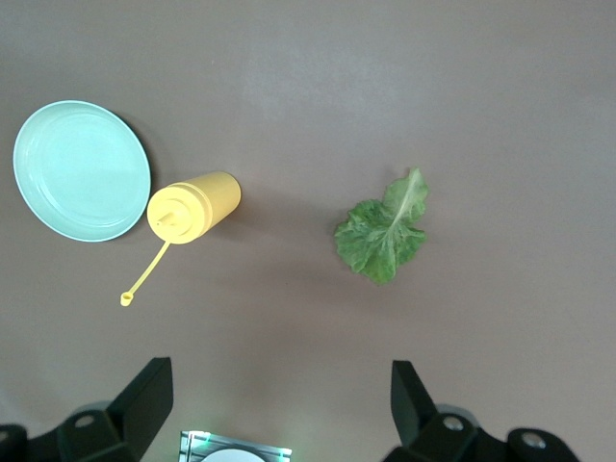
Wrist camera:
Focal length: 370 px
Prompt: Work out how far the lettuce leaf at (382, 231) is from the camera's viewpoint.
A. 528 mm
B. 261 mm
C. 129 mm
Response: A

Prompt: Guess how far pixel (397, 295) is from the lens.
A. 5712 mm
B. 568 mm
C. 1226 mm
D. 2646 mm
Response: B

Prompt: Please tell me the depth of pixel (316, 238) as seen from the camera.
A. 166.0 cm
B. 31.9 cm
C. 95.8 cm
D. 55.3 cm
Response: D

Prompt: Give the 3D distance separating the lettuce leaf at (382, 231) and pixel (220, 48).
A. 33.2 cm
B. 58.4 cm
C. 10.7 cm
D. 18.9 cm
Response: A

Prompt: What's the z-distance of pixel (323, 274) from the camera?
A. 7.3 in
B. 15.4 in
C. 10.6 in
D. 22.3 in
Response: D

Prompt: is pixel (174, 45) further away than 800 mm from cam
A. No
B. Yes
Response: A

